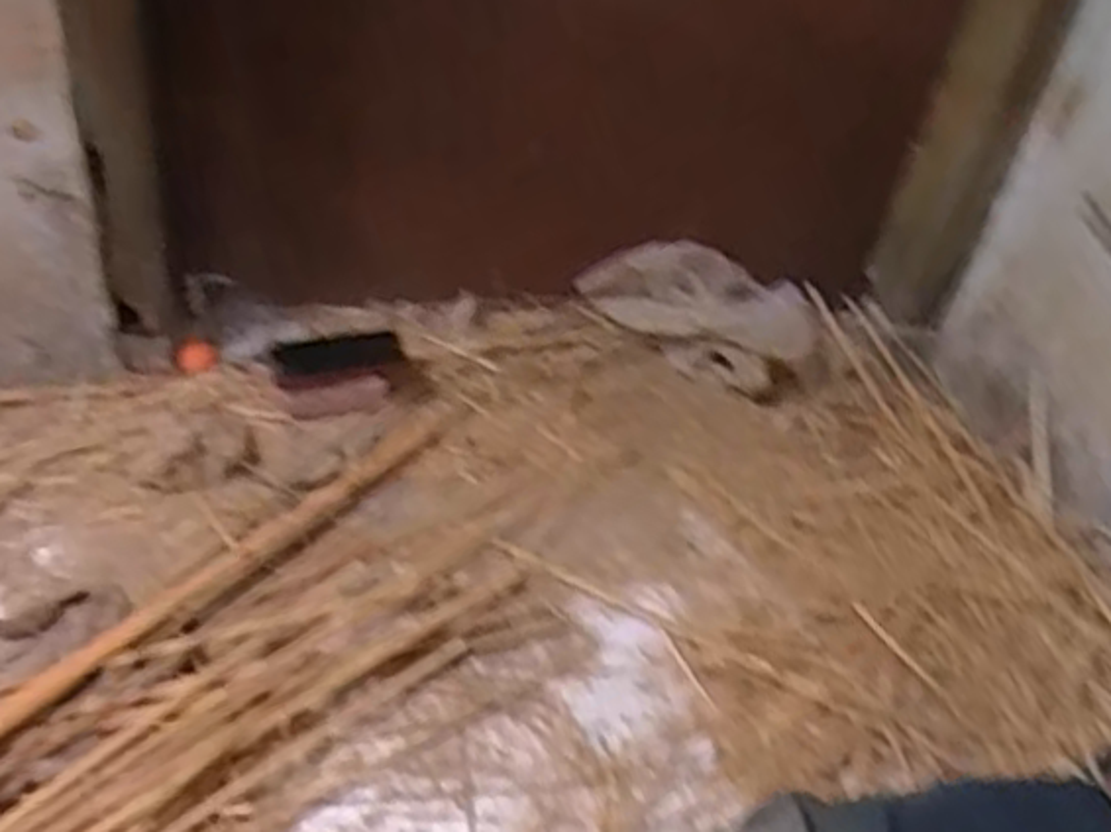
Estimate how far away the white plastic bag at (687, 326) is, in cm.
135.1
